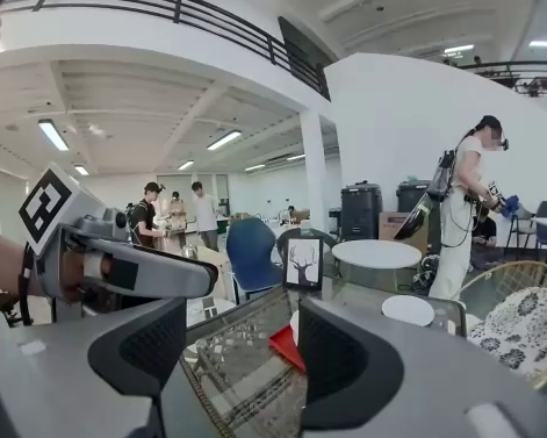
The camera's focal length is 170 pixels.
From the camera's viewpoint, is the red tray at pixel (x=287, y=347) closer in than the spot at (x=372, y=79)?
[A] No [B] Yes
[B]
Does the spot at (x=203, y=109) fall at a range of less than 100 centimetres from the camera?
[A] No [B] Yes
[A]
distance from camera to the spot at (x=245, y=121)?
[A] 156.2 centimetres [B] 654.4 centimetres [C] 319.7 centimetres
[C]
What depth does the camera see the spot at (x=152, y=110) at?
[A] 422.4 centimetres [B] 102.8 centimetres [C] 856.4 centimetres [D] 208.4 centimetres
[D]
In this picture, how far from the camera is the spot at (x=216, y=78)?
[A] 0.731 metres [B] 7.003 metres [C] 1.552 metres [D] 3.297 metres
[C]
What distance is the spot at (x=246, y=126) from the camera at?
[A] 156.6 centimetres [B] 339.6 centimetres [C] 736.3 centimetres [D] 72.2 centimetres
[B]
